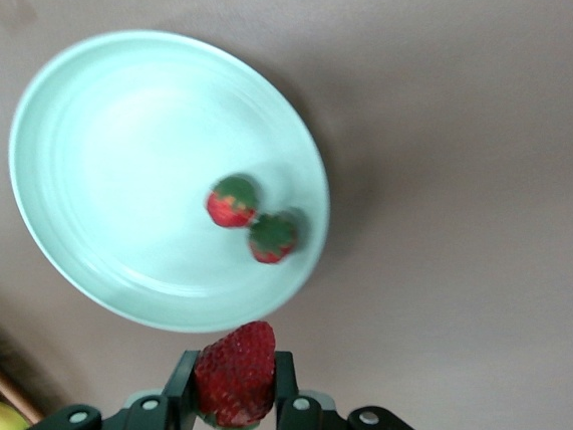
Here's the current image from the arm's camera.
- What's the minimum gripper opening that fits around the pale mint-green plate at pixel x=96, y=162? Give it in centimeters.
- 19.7 centimeters
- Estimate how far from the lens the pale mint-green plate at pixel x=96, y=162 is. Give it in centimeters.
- 25.2 centimeters
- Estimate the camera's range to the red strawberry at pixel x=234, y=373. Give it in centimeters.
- 13.7 centimeters
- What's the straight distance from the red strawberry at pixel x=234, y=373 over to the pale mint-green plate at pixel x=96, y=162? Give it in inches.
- 7.0 inches
